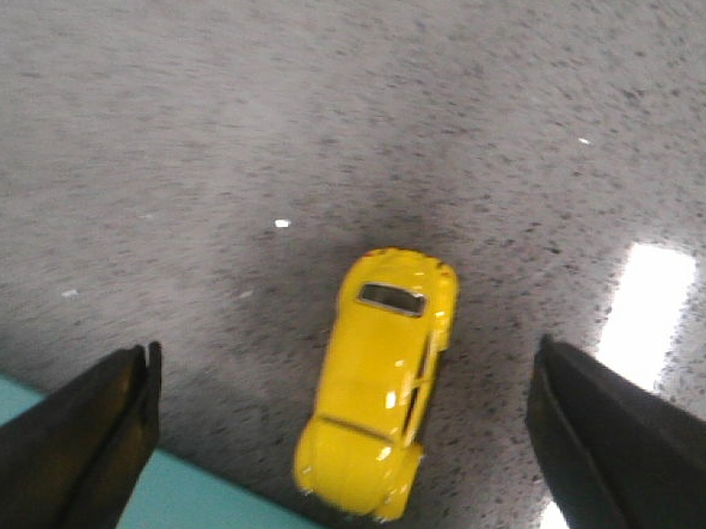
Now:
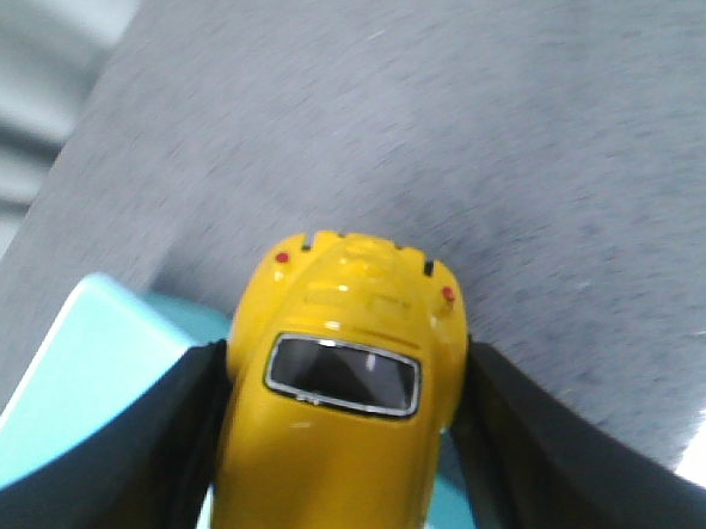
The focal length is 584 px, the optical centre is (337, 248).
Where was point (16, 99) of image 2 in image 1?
out of view
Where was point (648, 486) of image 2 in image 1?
on the gripper
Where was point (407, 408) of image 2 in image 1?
moved
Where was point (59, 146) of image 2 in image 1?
out of view
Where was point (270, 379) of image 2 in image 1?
moved
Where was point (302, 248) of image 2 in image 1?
moved
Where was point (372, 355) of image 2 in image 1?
moved
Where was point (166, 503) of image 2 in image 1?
on the gripper
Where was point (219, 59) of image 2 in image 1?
out of view
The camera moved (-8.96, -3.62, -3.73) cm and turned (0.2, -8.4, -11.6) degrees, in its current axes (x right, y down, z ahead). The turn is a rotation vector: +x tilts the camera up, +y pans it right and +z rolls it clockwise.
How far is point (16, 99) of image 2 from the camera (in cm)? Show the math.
Same point in image 1: out of view, so can't triangulate
Depth by eye ≈ 42.0 cm
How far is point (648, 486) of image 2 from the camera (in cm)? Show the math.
Same point in image 1: it moves with the camera, so can't triangulate
Depth by eye ≈ 7.0 cm
